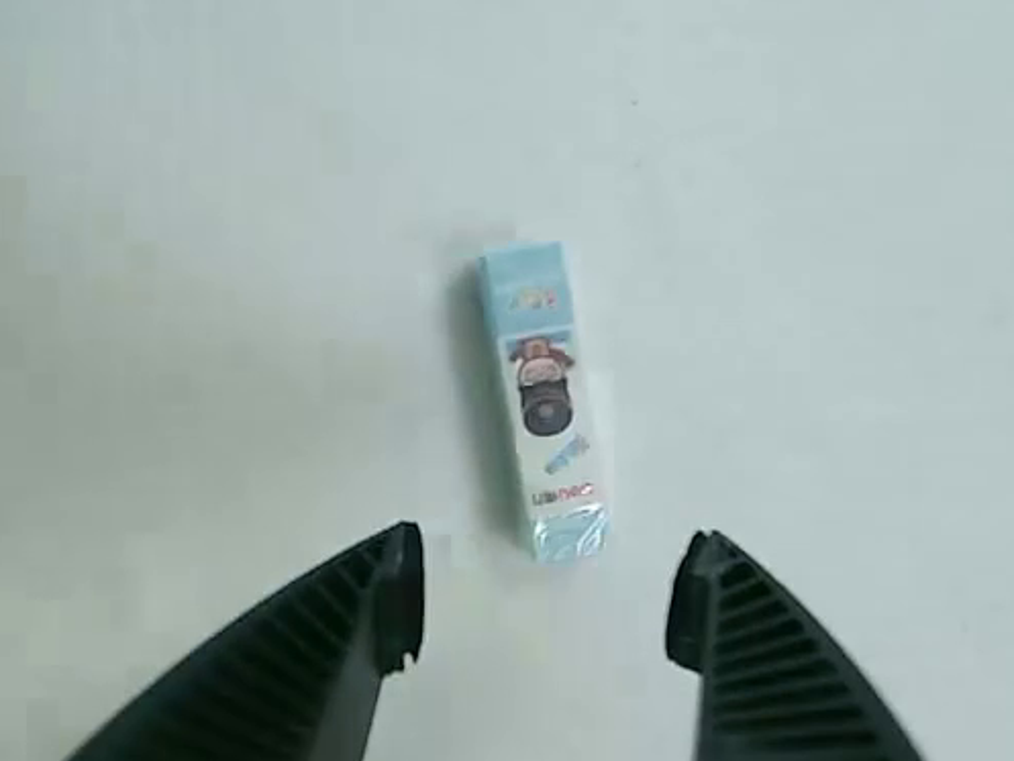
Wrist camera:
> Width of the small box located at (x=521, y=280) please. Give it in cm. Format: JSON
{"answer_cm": 1.7}
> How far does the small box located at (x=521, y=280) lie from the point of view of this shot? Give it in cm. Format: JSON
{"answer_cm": 18.9}
